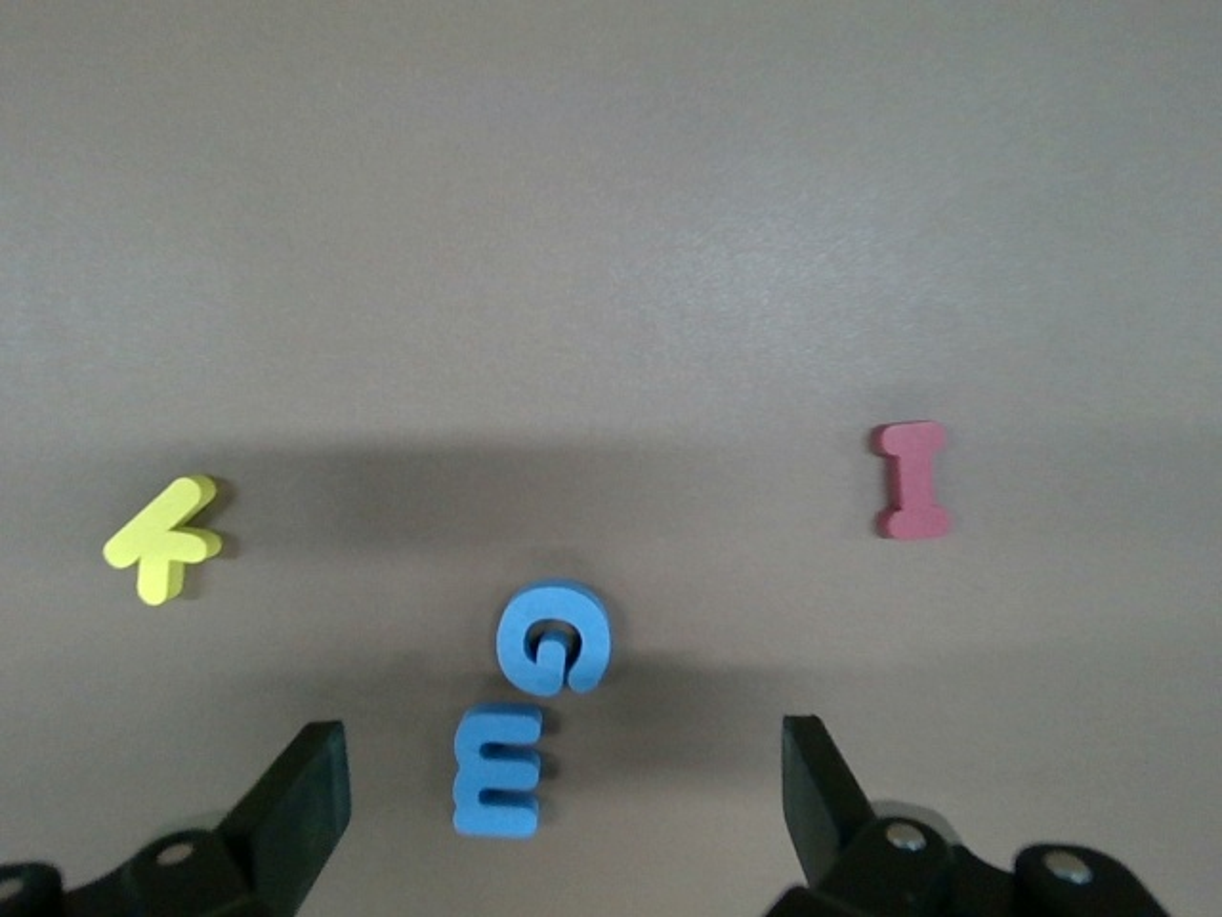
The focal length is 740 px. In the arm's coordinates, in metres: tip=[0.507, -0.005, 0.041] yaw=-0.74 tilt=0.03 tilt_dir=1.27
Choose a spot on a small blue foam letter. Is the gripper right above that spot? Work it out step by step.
Small blue foam letter: at (562, 658)
Where the gripper would land: (576, 667)
Offset right in the image ≈ -0.004 m
Offset up in the image ≈ 0.003 m
Image right, in the arm's axes = (cos(yaw), sin(yaw)) = (cos(-0.74), sin(-0.74)) = (0.738, -0.674)
Image up, in the arm's axes = (-sin(yaw), cos(yaw)) = (0.674, 0.738)
Move = offset right × image right + offset up × image up = -0.004 × (0.738, -0.674) + 0.003 × (0.674, 0.738) = (-0.001, 0.005) m
New position = tip + move = (0.507, -0.005) + (-0.001, 0.005) = (0.506, 0.000) m
Distance to move = √((-0.001)² + 0.005²) = 0.005 m
Lined up (within 0.02 m)? 0.005 < 0.02, so yes
